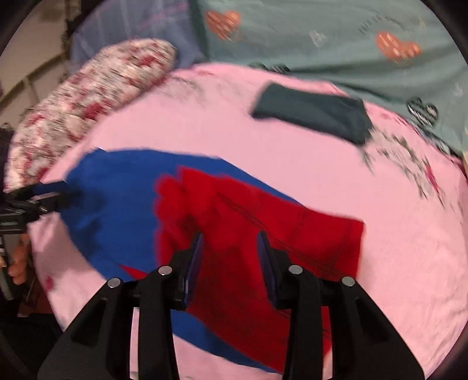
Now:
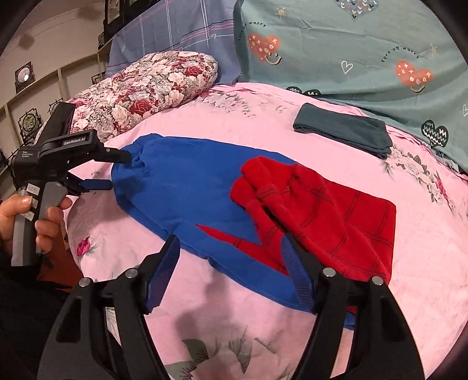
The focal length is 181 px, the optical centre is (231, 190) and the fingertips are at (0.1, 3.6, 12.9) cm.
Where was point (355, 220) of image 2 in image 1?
[302, 248]
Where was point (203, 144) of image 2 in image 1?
[141, 155]
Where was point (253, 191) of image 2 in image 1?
[172, 218]
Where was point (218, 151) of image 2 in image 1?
[154, 163]
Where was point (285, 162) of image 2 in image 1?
[216, 172]
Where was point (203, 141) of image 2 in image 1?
[141, 152]
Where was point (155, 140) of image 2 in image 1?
[96, 159]
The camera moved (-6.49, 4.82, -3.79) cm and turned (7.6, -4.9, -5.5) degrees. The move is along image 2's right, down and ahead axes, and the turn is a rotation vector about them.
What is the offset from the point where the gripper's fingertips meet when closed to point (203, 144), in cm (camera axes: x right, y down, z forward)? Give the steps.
Match in image 1: (141, 155)
Lens distortion: too large to triangulate
Depth by eye ≈ 30.6 cm
Right of the camera ≈ -4.9 cm
Down from the camera ≈ -8.2 cm
From the fingertips = (right, down, depth) - fingertips = (-4.9, -8.2, 30.6) - (0.1, 3.6, 12.9) = (-5.0, -11.8, 17.7) cm
Would the fingertips close on that exact spot? no
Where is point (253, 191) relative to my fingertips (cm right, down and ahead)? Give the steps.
Match in image 1: (172, 218)
Lens distortion: small
Without the rotation = (172, 218) rotated by (-7.6, 4.9, 5.5) degrees = (184, 237)
Parallax in x = 184 - 253 = -69 px
Pixels from centre = 184 - 231 = -47 px
Depth = (focal length · move right - pixels from centre · move ahead) / parallax = (181 · (-6.49) - (-47) · (-3.79)) / (-69) = (-1174.69 - 178.13) / (-69) = -1352.82 / (-69) = 19.6 cm
Right of the camera = (x - centre x) · depth / focal length = (253 - 231) · 19.6 / 181 = 2.4 cm
Down from the camera = (y - centre y) · depth / focal length = (191 - 190) · 19.6 / 181 = 0.1 cm
From the fingertips = (right, down, depth) - fingertips = (2.4, 0.1, 19.6) - (0.1, 3.6, 12.9) = (2.3, -3.5, 6.7) cm
Would the fingertips close on that exact spot? no
